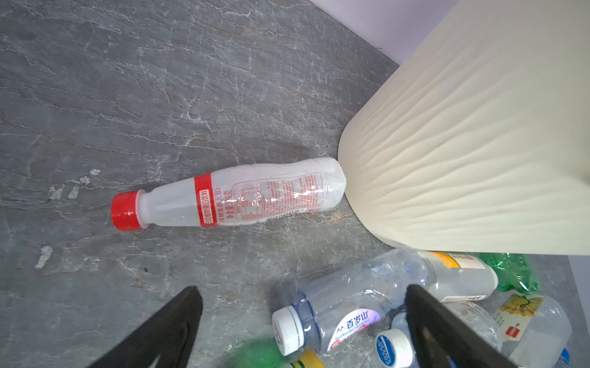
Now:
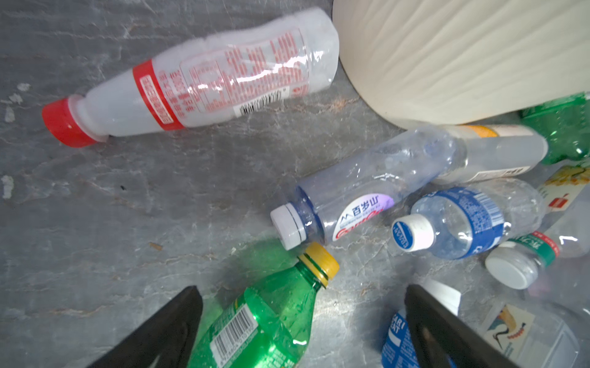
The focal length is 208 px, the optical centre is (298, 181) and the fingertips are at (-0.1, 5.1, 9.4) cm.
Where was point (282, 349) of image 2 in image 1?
out of view
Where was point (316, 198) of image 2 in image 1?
[317, 306]
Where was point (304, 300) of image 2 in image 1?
out of view
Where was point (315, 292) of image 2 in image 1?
out of view
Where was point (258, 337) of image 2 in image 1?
out of view
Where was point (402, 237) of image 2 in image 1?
[385, 353]
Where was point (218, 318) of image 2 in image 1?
out of view
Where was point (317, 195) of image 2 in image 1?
[318, 303]
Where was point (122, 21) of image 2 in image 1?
[187, 133]
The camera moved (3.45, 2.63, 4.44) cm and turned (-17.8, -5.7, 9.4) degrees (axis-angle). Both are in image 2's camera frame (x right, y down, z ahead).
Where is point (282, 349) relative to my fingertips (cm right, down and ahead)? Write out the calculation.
In image 1: out of view, so can't triangulate
Depth ≈ 13.3 cm
Right of the camera ≈ -1.0 cm
Down from the camera ≈ 10.1 cm
Offset = (right, down, depth) - fingertips = (-1.0, 10.1, 13.3) - (-0.1, 5.1, 9.4) = (-0.9, 5.0, 3.9) cm
Is that point where the fingertips would close? no
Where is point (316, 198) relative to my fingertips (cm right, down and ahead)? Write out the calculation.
In image 1: (317, 306)
Lens distortion: small
Corrected for the turn = (317, 306) rotated by (17.8, 5.7, -9.4) degrees = (348, 226)
Disparity in x = 348 - 316 = 32 px
Pixels from centre = 348 - 298 = 50 px
Depth = (focal length * move right - pixels from centre * move ahead) / disparity = (208 * 3.45 - 50 * 4.44) / 32 = (717.6 - 222) / 32 = 495.6 / 32 = 15.5 cm
Right of the camera = (x - centre x) * depth / focal length = (316 - 298) * 15.5 / 208 = 1.3 cm
Down from the camera = (y - centre y) * depth / focal length = (198 - 181) * 15.5 / 208 = 1.3 cm
Offset = (right, down, depth) - fingertips = (1.3, 1.3, 15.5) - (-0.1, 5.1, 9.4) = (1.4, -3.8, 6.1) cm
Is that point where the fingertips would close? no
